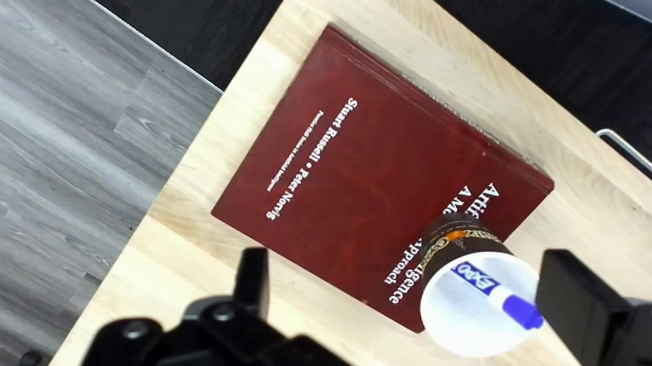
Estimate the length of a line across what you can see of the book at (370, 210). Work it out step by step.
Physical size ≈ 19.5 cm
Edge pixels: (324, 280), (442, 104)
Size in pixels = √((442 - 324)² + (280 - 104)²) = 212 px
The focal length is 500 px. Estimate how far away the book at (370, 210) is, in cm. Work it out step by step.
Distance from the camera = focal length × physical size / size in pixels = 500 × 19.5 / 212 = 46.0 cm
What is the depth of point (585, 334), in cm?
13.4
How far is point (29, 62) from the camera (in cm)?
133.0
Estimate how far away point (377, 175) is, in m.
0.443
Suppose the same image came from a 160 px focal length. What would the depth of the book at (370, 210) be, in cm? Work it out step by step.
Distance from the camera = focal length × physical size / size in pixels = 160 × 19.5 / 212 = 14.7 cm
